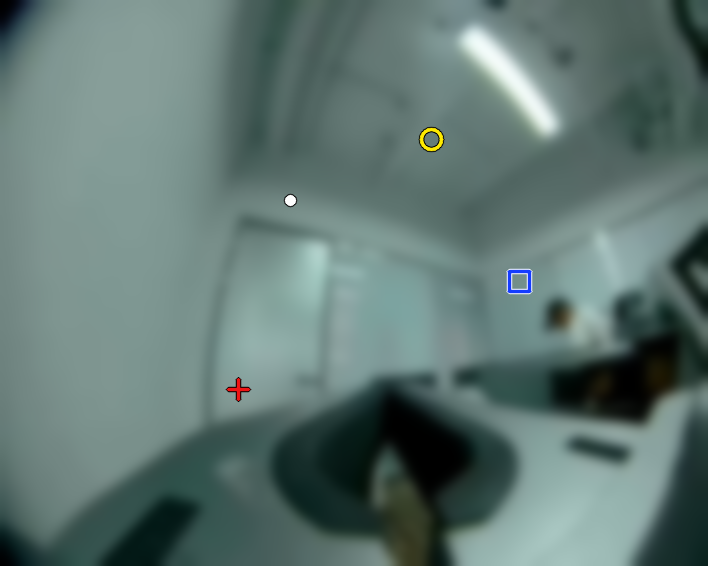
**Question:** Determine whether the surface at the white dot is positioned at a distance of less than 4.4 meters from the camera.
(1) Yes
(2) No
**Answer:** 1

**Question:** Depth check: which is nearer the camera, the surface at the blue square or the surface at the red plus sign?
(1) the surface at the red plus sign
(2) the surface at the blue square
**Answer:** 1

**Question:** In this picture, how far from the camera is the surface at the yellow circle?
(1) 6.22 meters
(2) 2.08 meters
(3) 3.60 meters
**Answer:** 2

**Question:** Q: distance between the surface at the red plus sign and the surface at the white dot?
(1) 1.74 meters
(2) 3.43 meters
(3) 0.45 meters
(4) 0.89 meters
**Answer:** 1

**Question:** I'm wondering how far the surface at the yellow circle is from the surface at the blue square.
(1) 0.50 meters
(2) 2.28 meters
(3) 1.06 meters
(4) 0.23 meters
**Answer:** 2

